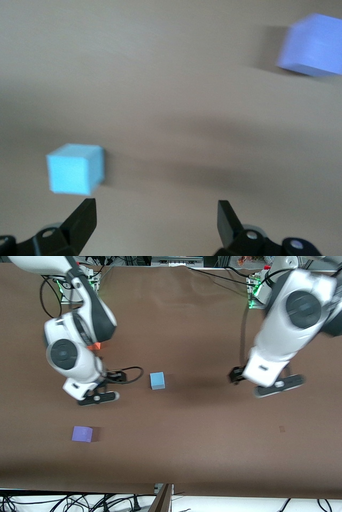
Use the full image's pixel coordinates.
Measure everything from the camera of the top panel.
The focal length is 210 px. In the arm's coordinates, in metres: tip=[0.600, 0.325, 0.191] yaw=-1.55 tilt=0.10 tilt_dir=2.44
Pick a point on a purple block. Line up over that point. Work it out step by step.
Purple block: pixel (313, 45)
Spot straight below the gripper: (172, 141)
Gap right in the image ≈ 0.182 m
Gap up in the image ≈ 0.141 m
Image right, in the arm's axes = (cos(yaw), sin(yaw)) = (cos(-1.55), sin(-1.55)) = (0.021, -1.000)
Image up, in the arm's axes = (-sin(yaw), cos(yaw)) = (1.000, 0.021)
Move = gap right * image right + gap up * image up = 0.182 * (0.021, -1.000) + 0.141 * (1.000, 0.021) = (0.145, -0.179) m
Goal = tip + move = (0.600, 0.325) + (0.145, -0.179) = (0.745, 0.146) m
Distance to move = sqrt(0.145^2 + (-0.179)^2) = 0.230 m
Lined up before moving (within 0.02 m)? 0.230 >= 0.02, so no
